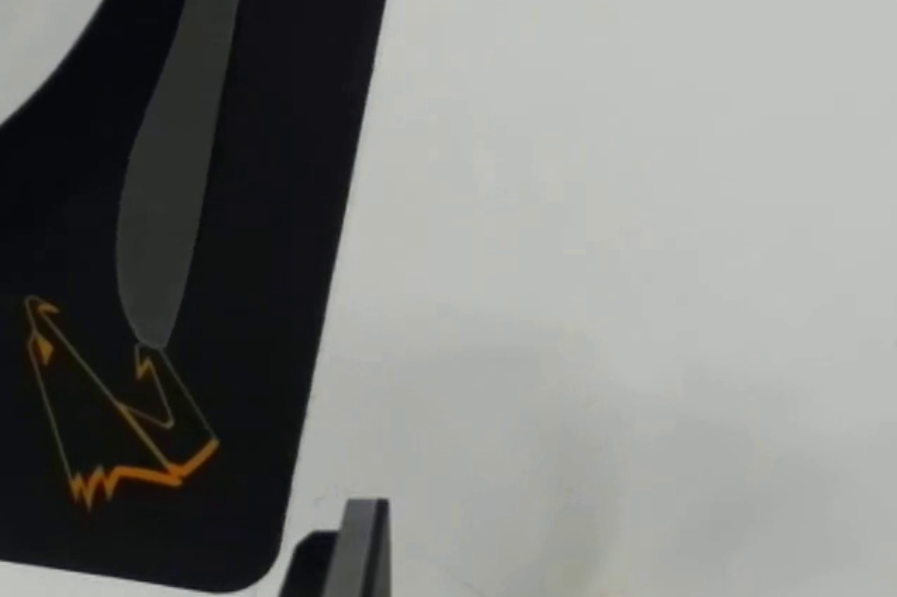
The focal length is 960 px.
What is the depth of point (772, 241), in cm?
28.0
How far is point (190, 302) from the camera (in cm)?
26.8
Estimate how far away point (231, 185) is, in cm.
25.9
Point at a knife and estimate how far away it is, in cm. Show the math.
Position in the image: (169, 155)
Opposite edges: (144, 118), (214, 131)
Apparent span = sqrt((214 - 144)^2 + (131 - 118)^2) = 71 px
Real span ≈ 1.8 cm
Distance from the camera = focal length * real span / apparent span = 960 * 1.8 / 71 = 24.3 cm
